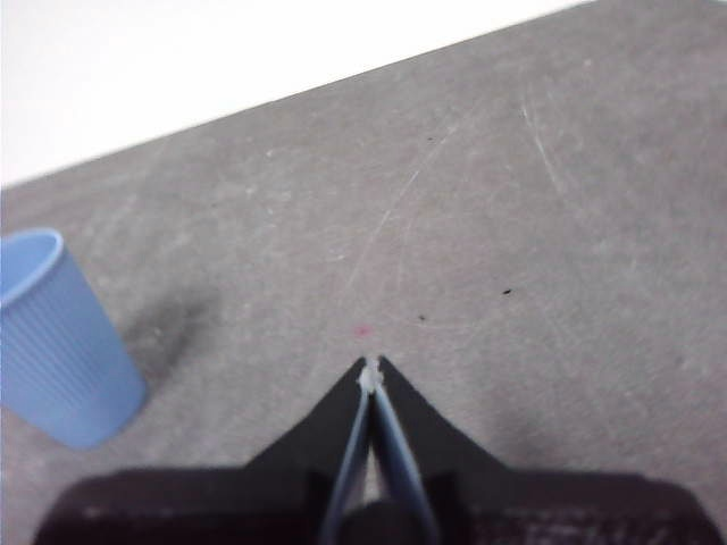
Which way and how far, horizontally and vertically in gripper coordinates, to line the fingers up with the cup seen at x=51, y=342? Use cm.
15.7 centimeters left; 5.1 centimeters down.
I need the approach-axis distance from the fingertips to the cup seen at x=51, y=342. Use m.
Approximately 0.107 meters.
